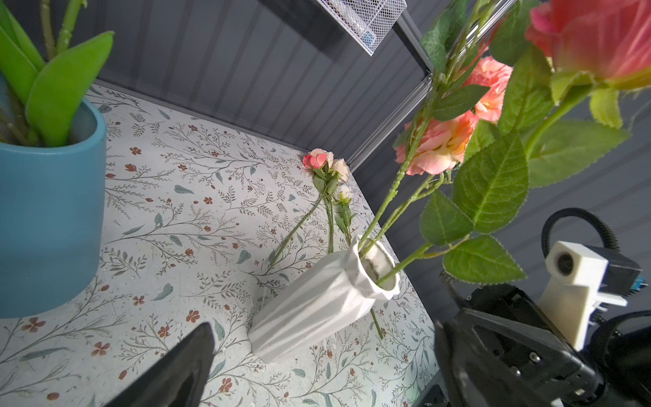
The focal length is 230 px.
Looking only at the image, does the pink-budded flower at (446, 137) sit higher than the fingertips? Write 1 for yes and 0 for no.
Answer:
1
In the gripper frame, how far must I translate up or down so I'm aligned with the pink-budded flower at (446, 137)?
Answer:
Up: 4.7 cm
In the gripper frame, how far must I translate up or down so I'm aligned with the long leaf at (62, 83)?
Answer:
Up: 8.6 cm
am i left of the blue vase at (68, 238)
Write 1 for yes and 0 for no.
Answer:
0
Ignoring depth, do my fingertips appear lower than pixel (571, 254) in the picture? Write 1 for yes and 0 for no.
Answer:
1
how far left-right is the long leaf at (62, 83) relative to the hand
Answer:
Left: 15.9 cm
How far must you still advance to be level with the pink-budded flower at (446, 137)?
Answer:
Roughly 13.7 cm
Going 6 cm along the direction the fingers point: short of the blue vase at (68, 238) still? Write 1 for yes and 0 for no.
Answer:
1
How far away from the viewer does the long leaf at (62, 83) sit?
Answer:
Roughly 14.0 cm
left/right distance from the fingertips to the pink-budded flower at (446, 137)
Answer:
Right: 10.6 cm
